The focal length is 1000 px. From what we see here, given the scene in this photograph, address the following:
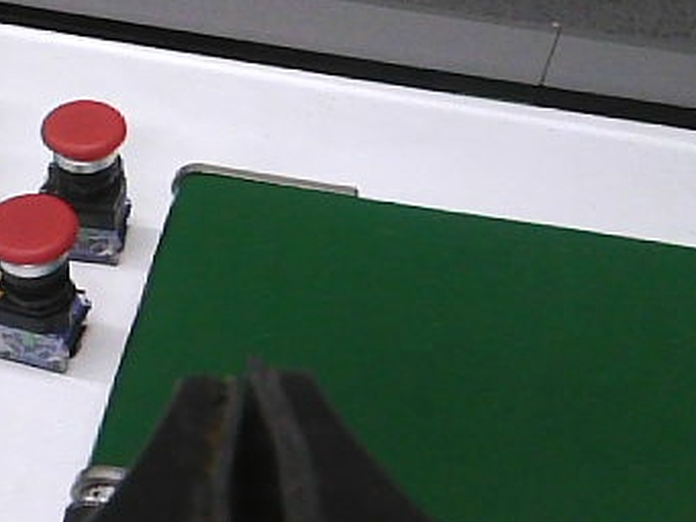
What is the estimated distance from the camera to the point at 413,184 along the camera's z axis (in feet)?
1.813

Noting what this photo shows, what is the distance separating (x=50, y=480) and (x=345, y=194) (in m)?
0.170

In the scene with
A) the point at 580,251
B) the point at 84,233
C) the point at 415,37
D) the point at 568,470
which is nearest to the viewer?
the point at 568,470

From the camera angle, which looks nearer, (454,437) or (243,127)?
(454,437)

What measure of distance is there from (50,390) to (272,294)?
0.114m

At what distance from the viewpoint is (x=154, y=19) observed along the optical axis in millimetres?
604

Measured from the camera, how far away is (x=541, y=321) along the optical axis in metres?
0.402

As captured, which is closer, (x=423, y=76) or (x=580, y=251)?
(x=580, y=251)

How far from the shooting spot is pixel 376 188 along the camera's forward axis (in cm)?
54.6

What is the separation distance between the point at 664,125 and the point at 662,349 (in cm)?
25.4

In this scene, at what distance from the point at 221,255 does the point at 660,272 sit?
17.9 centimetres

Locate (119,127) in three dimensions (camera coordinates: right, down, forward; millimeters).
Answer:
(-102, -59, 438)

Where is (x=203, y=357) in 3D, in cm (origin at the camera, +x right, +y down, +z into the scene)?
(-5.3, 3.5, 36.6)

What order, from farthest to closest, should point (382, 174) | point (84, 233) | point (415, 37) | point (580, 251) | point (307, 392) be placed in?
point (415, 37) → point (382, 174) → point (84, 233) → point (580, 251) → point (307, 392)

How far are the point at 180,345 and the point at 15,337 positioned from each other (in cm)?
9.6

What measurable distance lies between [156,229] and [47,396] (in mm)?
113

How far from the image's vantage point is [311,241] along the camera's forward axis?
0.414m

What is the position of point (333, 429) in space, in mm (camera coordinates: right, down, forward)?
(-1, 16, 96)

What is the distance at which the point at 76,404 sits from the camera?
1.394ft

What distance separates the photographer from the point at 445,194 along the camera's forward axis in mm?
551

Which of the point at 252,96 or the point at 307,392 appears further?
the point at 252,96

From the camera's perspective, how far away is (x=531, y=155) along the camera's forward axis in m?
0.582

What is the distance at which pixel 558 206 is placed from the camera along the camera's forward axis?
55.5 cm
